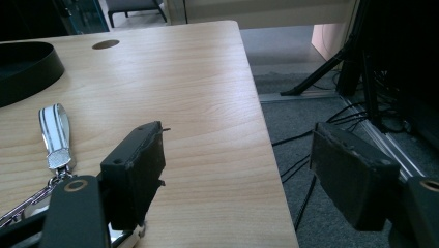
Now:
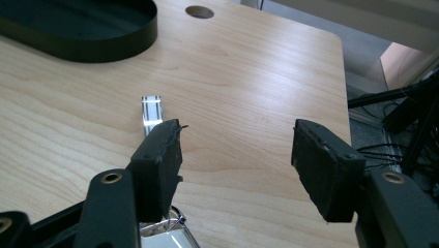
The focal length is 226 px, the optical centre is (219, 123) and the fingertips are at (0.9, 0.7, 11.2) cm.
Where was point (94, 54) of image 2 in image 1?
out of view
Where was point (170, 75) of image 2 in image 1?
[77, 92]
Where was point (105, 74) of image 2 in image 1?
[8, 113]
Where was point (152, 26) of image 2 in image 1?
[53, 59]
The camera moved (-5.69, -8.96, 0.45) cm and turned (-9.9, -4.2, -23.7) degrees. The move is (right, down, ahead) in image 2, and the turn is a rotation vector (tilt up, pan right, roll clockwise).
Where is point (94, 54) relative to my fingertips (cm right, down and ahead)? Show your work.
Same point in image 1: out of view, so can't triangulate
Depth by eye ~ 24.7 cm
Right of the camera ~ -13.7 cm
Down from the camera ~ -7.7 cm
From the fingertips = (right, down, depth) - fingertips = (-13.7, -7.7, 24.7) - (0.9, 0.7, 11.2) = (-14.6, -8.4, 13.5) cm
Would closing now pinch that exact spot? no
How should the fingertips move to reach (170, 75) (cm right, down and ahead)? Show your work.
Same point in image 1: (77, 92)
Lens distortion: small
Corrected for the turn = (77, 92) rotated by (9.9, 4.2, 23.7) degrees = (124, 1)
Parallax in y = 1 - 75 = -74 px
Pixels from centre = 1 - 123 = -122 px
Depth = (focal length * move down - pixels from centre * move ahead) / parallax = (226 * (-8.96) - (-122) * 0.45) / (-74) = (-2024.96 - (-54.9)) / (-74) = -1970.06 / (-74) = 26.6 cm
Right of the camera = (x - centre x) * depth / focal length = (170 - 219) * 26.6 / 226 = -5.8 cm
Down from the camera = (y - centre y) * depth / focal length = (75 - 123) * 26.6 / 226 = -5.6 cm
From the fingertips = (right, down, depth) - fingertips = (-5.8, -5.6, 26.6) - (0.9, 0.7, 11.2) = (-6.7, -6.3, 15.4) cm
Would closing now pinch that exact spot? no
